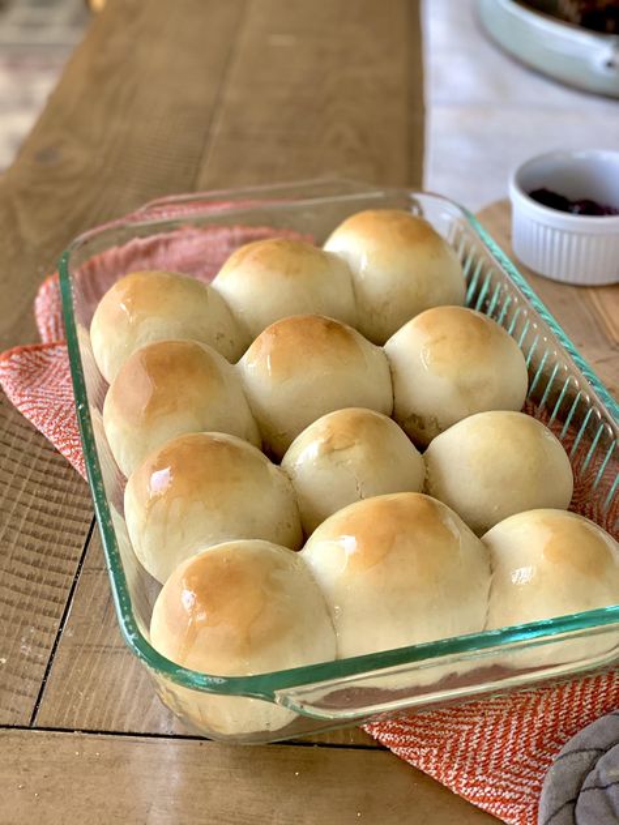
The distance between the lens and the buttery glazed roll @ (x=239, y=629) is 574 mm.
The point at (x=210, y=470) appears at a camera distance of 636 mm.
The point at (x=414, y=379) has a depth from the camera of 722 mm.
